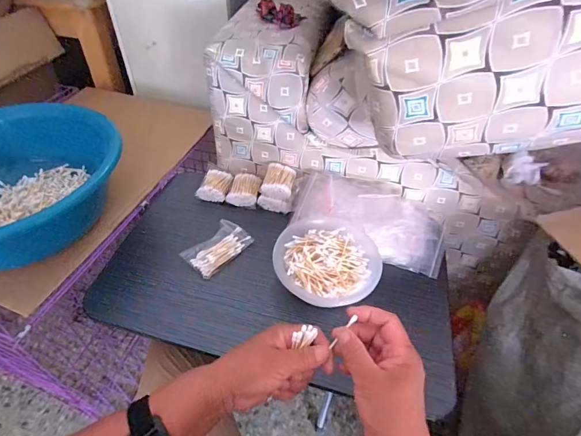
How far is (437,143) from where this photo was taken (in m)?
0.485

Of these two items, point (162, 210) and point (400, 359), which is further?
point (162, 210)

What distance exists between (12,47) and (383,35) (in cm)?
102.8

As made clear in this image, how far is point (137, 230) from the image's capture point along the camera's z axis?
26.91 inches

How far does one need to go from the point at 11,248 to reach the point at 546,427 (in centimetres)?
85.9

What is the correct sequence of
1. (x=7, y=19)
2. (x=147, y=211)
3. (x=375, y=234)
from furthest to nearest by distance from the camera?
(x=7, y=19) → (x=147, y=211) → (x=375, y=234)

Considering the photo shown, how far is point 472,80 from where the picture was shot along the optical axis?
1.356 ft

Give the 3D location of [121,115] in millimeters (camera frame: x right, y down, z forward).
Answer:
(-562, -339, 1121)

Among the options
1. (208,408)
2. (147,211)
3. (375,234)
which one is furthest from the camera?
(147,211)

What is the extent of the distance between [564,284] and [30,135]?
3.229 ft

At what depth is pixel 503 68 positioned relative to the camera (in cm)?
39.9

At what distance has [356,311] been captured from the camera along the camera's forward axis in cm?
37.9

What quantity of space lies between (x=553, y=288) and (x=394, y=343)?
0.366 metres

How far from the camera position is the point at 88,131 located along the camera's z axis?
0.738m

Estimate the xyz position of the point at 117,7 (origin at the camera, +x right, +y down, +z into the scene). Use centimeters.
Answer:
(-42.0, -50.8, 81.2)

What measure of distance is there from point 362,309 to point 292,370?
0.312ft

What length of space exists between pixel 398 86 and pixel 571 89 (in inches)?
6.82

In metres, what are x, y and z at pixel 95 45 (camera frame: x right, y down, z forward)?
(-0.571, -0.504, 0.976)

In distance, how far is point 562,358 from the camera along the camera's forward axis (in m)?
0.555

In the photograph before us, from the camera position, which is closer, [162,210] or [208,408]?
[208,408]

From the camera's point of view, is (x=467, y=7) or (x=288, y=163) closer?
(x=467, y=7)

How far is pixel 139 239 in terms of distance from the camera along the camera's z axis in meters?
0.683

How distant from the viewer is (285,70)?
22.92 inches
